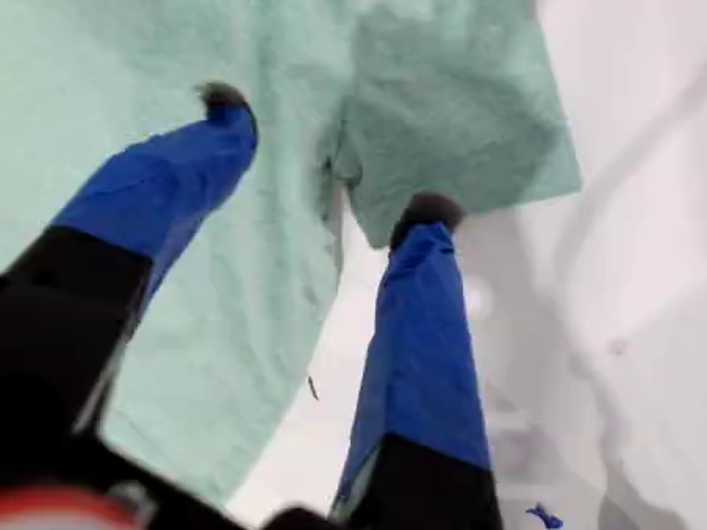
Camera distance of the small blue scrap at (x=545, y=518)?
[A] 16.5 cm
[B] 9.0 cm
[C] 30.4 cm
C
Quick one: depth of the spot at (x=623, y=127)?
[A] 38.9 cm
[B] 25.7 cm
B
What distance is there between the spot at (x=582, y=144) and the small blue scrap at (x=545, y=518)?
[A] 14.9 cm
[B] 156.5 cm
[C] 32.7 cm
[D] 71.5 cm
A
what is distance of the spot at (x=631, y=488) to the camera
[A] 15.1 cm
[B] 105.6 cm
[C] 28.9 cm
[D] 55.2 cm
C
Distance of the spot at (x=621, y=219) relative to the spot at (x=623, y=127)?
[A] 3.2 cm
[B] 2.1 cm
A
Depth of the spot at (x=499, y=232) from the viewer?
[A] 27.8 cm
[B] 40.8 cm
A
